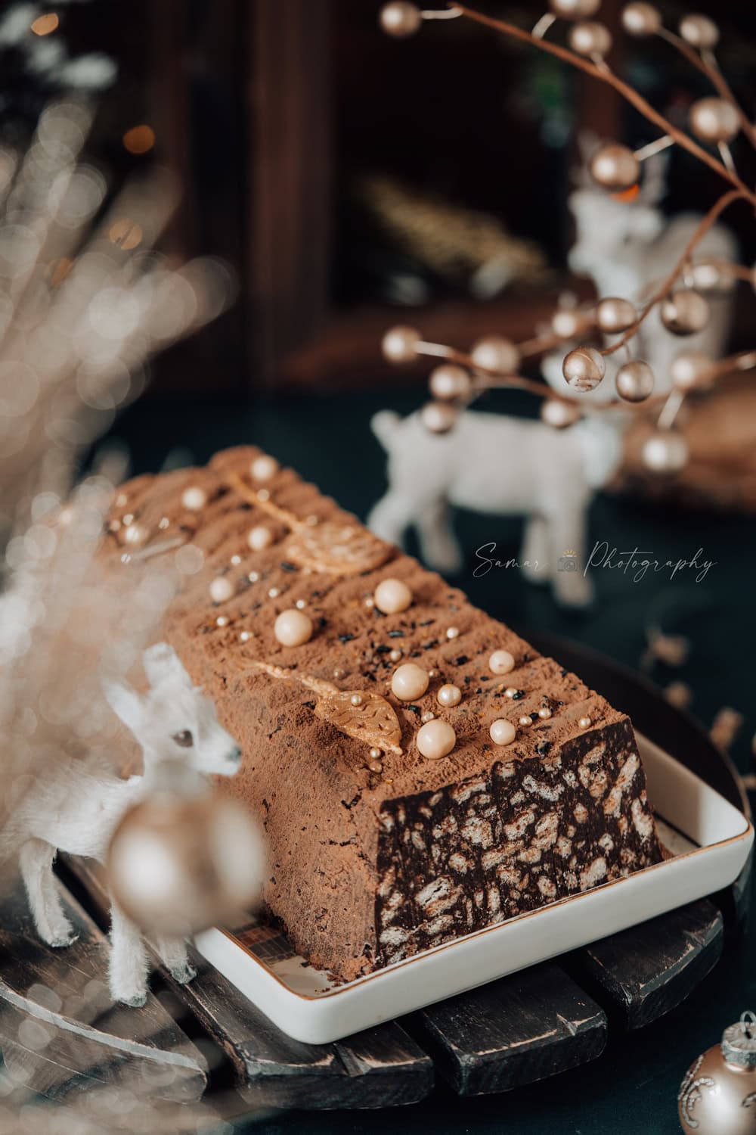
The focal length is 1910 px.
How far off is the deer figurine leg at <127, 959> from whoever took this picture (centimeters)? Roughly is fine.
54 centimetres
Out of the gold chocolate leaf decoration at <320, 538> and the gold bauble ornament at <185, 860>, which one is the farther away?
the gold chocolate leaf decoration
Please report the distance between the lens and the white deer figurine at <537, 447>. Answer in centimeters. Roughly is fine.
81 centimetres
Tell me the distance from the viewpoint to the no-bake chocolate biscuit cake. Answer in centimeters. Roughly is fine.
55 centimetres
